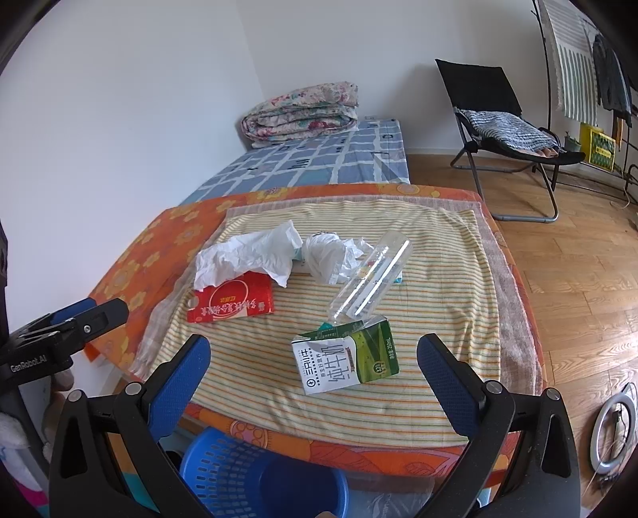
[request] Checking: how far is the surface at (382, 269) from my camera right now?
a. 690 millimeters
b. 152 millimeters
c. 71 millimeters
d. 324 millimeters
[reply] d
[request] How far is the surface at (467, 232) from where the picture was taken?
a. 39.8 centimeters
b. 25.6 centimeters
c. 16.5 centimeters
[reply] a
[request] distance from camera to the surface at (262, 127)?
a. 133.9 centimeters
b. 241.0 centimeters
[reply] a
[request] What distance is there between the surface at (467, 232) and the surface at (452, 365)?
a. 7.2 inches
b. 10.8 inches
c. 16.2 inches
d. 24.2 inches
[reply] c
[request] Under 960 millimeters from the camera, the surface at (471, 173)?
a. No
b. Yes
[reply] a
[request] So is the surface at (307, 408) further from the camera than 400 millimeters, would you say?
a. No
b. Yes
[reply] a
